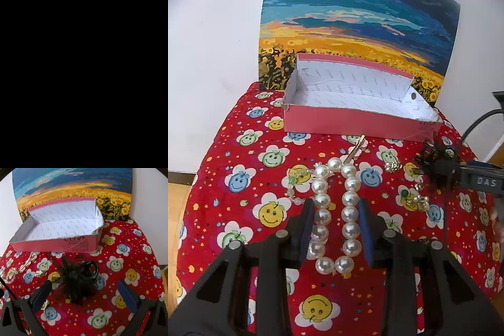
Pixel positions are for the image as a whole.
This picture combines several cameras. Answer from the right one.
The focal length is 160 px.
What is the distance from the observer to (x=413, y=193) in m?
0.191

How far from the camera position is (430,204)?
0.597ft

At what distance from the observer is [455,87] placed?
383 millimetres

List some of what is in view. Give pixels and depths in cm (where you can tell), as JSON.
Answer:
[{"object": "red smiley cloth", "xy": [234, 145], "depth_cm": 19.2}, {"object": "white pearl bracelet", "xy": [336, 210]}, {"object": "pale green bead bracelet", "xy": [293, 186]}, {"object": "open pink box", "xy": [353, 119], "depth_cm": 21.2}, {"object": "gold hair pin", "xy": [355, 150], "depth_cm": 21.0}, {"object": "sunflower painting", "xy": [353, 33], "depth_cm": 24.7}]

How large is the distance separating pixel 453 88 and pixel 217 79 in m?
0.751

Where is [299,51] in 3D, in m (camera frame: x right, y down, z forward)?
(-0.078, -0.247, 0.265)

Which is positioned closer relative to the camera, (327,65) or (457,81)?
(327,65)

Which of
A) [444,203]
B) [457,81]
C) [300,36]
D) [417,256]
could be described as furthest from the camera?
[457,81]

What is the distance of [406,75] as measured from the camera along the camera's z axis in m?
0.298

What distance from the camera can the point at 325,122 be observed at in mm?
214

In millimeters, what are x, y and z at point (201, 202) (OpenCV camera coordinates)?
(-157, 41, 132)

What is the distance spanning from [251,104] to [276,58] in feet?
0.380

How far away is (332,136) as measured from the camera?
23.3 cm

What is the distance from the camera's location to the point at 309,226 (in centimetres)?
9.3

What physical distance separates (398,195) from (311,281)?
14.0 centimetres

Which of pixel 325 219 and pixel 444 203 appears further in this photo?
pixel 444 203

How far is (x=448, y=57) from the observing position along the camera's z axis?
0.276 metres

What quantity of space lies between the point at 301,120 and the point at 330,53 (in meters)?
0.198
